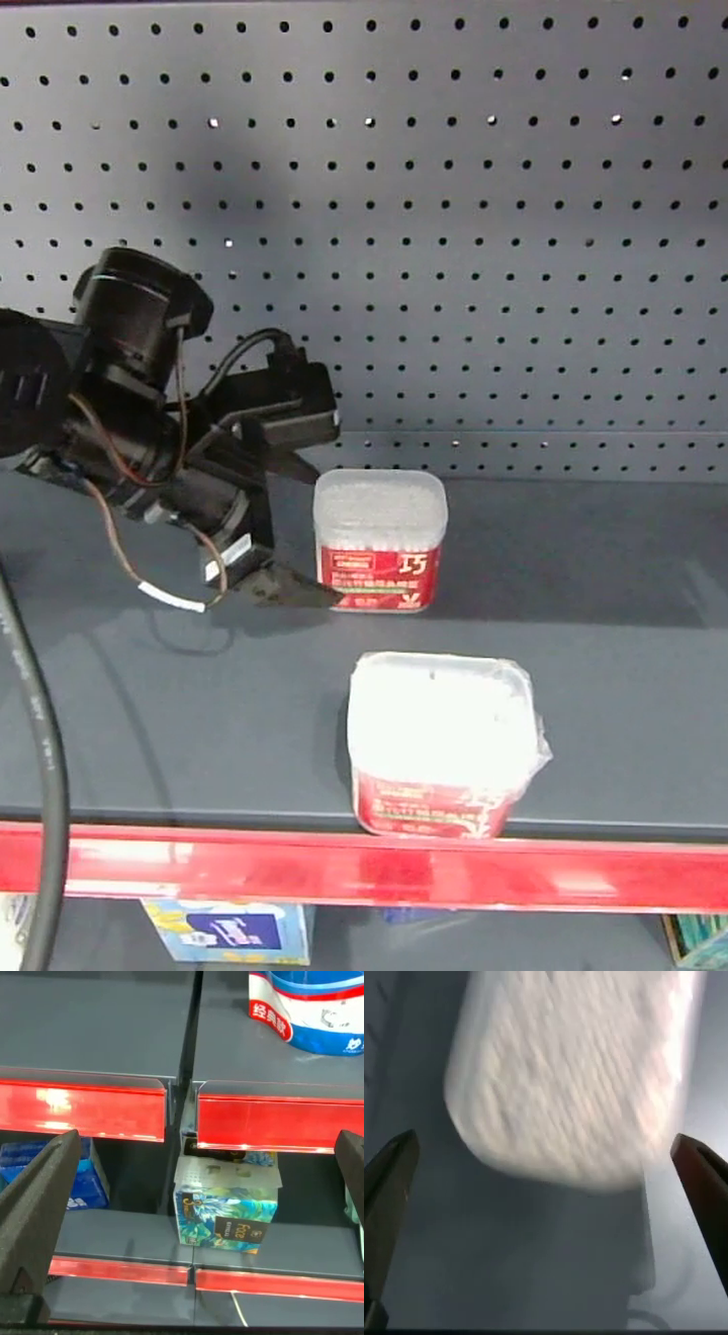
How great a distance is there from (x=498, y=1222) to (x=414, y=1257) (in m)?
0.053

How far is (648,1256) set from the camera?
16.4cm

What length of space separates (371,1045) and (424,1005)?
39 millimetres

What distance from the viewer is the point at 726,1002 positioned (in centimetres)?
16.7

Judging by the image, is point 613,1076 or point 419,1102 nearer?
point 613,1076

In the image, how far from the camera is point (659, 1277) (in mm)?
163

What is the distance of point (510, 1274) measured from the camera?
0.172 metres

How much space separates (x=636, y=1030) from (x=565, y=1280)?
125 millimetres

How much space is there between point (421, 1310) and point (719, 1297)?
0.152 m

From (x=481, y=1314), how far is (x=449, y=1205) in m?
0.061

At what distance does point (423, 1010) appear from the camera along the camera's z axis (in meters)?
0.194

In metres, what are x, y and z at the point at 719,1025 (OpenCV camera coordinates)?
(0.084, -0.062, 0.167)

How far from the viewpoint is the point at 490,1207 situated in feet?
0.583

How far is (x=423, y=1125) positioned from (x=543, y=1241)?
9.5cm

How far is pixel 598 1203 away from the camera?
0.170 meters

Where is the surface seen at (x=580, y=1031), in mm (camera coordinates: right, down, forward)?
(15, -55, 154)

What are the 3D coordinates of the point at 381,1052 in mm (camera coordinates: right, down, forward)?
(-98, -60, 191)

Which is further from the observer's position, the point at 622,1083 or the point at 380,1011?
the point at 380,1011

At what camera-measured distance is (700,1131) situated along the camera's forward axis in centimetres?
16.7

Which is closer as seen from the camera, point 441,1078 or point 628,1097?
point 628,1097

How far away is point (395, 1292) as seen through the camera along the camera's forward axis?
18.0 cm
